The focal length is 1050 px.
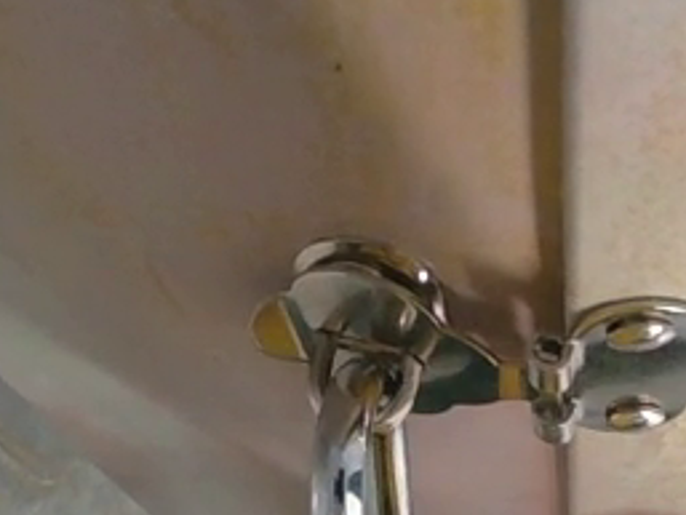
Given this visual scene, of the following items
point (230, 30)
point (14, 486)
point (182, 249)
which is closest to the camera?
point (230, 30)

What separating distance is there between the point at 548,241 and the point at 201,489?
0.294 ft

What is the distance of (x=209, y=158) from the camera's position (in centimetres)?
7.7

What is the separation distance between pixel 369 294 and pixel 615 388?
2.0cm

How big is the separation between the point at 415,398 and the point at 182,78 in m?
0.030

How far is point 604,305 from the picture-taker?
7.4 centimetres

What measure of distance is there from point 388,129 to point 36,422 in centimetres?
17.5

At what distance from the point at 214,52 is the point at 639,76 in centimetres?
2.6

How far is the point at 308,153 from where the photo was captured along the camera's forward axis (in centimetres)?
7.2

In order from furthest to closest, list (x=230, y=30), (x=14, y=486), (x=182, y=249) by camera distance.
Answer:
1. (x=14, y=486)
2. (x=182, y=249)
3. (x=230, y=30)

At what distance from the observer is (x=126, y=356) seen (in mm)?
113

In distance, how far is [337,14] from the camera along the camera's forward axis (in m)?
0.061

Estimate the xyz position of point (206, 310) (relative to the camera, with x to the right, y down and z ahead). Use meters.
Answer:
(-0.012, 0.005, 0.097)

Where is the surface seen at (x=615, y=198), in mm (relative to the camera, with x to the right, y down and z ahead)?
(17, -4, 65)

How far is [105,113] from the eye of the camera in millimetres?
77

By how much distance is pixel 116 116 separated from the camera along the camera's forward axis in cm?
7.6

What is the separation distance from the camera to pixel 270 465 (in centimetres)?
13.1

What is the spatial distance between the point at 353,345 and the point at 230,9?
28mm

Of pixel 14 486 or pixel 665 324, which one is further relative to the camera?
pixel 14 486

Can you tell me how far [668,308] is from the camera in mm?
72

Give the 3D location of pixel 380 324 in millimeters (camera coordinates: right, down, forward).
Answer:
(3, 5, 79)

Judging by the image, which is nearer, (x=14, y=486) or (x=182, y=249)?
(x=182, y=249)

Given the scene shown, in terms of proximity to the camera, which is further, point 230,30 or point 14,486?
point 14,486
